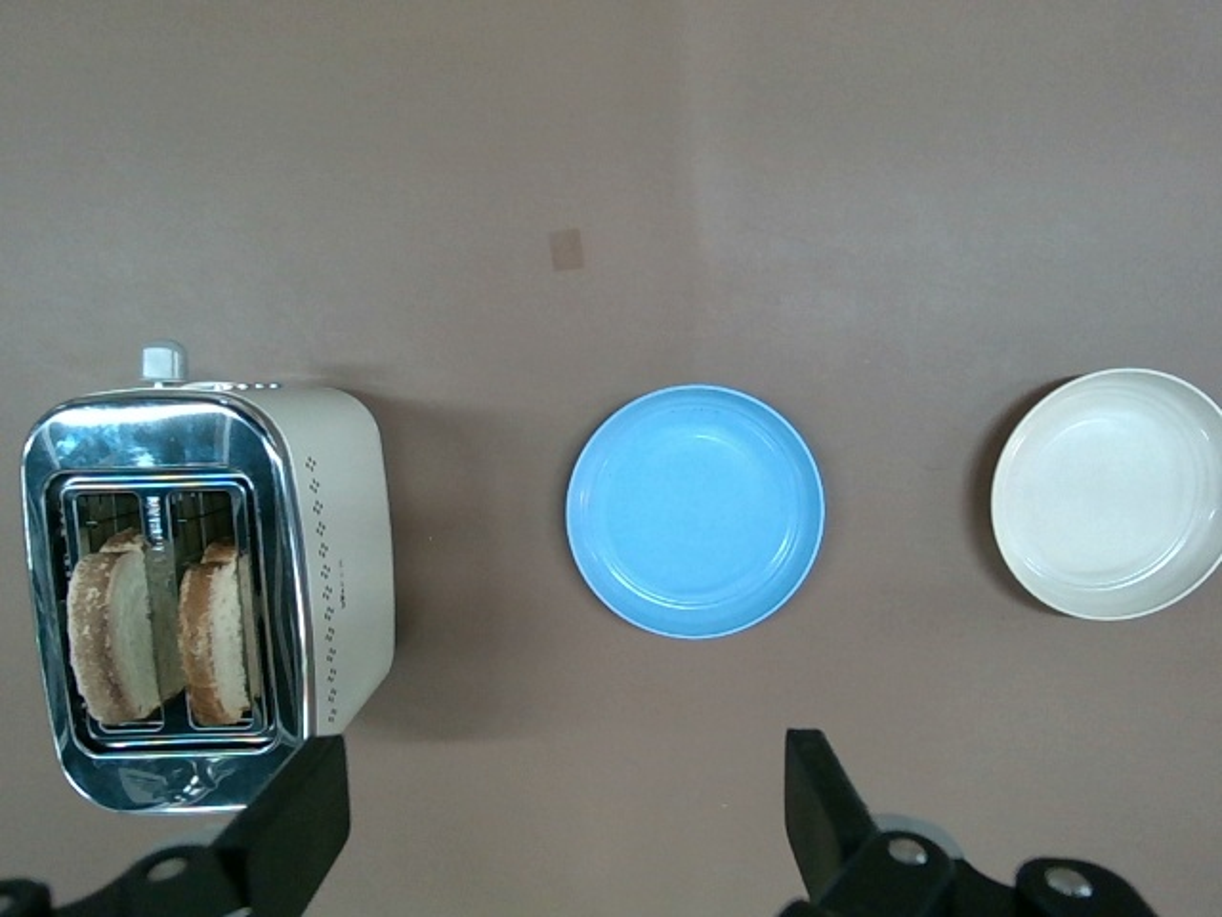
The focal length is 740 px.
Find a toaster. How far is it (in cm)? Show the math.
Pixel: (270, 469)
Edge pixels: (198, 382), (225, 809)
Span in the image = sqrt((225 - 198)^2 + (809 - 382)^2) = 428 px
Real span ≈ 25.1 cm
Depth = focal length * real span / span in the image = 740 * 25.1 / 428 = 43.4 cm
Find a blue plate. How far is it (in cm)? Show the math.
Pixel: (694, 488)
Edge pixels: (568, 511), (823, 511)
Span in the image = 823 - 568 = 255 px
Real span ≈ 19.8 cm
Depth = focal length * real span / span in the image = 740 * 19.8 / 255 = 57.5 cm
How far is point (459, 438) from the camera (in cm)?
58.5
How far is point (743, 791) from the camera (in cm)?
62.1
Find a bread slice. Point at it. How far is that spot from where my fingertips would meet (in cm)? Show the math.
Where the fingertips would meet: pixel (570, 746), depth ≈ 16.4 cm
Bread slice: pixel (111, 658), depth ≈ 37.8 cm
Ahead = object depth - fingertip depth = 37.8 - 16.4 = 21.4 cm
Right of the fingertips ≈ -25.1 cm
Down from the fingertips ≈ 3.7 cm
Straight-line distance = sqrt(ahead^2 + right^2 + down^2) = sqrt(21.4^2 + (-25.1)^2 + 3.7^2) = 33.2 cm
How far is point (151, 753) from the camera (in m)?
0.427
